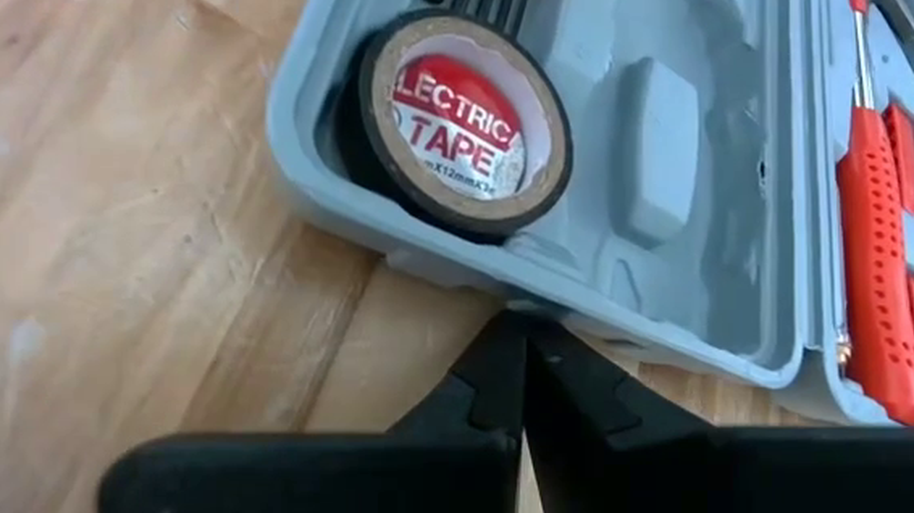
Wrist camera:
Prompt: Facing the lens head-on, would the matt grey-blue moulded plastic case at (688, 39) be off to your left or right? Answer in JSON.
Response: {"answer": "left"}

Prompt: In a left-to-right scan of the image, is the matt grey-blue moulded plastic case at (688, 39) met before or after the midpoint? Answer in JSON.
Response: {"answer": "after"}

